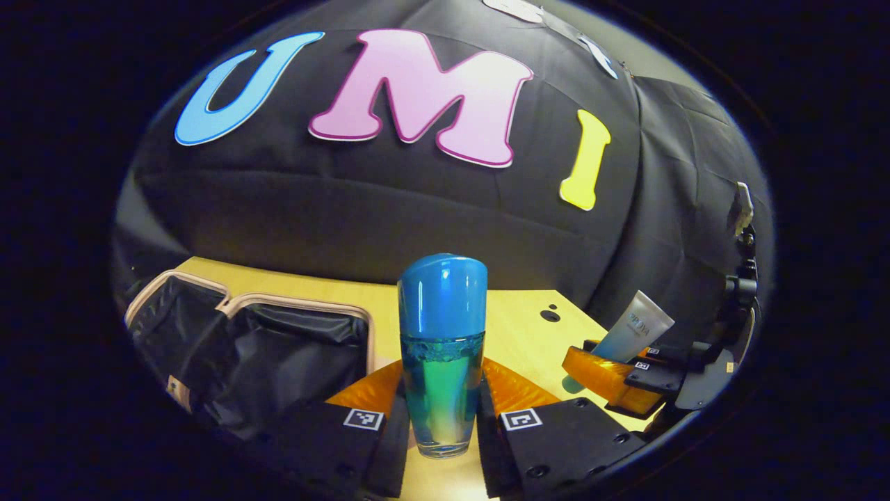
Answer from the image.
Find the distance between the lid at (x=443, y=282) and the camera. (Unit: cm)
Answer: It's roughly 9.1 cm from the lens.
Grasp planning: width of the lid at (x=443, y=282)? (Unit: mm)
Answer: Somewhere near 38 mm.
